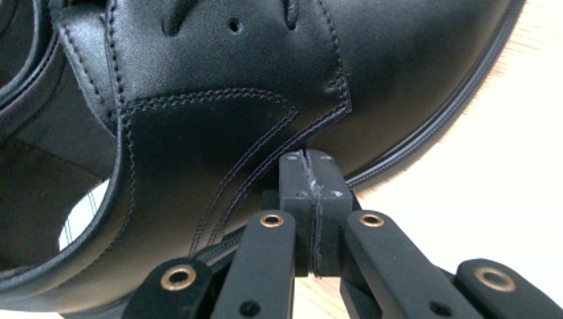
Relative to the surface at column 128, row 75, how far back does the surface at column 474, row 197 sit?
a. 3.7 centimetres b. 0.8 centimetres c. 1.8 centimetres
a
Relative to the surface at column 336, row 213, how far back does the surface at column 547, row 63 sit?
a. 2.2 centimetres b. 5.6 centimetres c. 3.5 centimetres
b
Relative to the surface at column 102, row 261, how far back does the surface at column 507, row 73 sit?
a. 2.1 centimetres b. 3.6 centimetres c. 1.2 centimetres d. 0.7 centimetres
b
what depth is the surface at column 454, row 126 at
a. 13.1 centimetres b. 19.8 centimetres
a
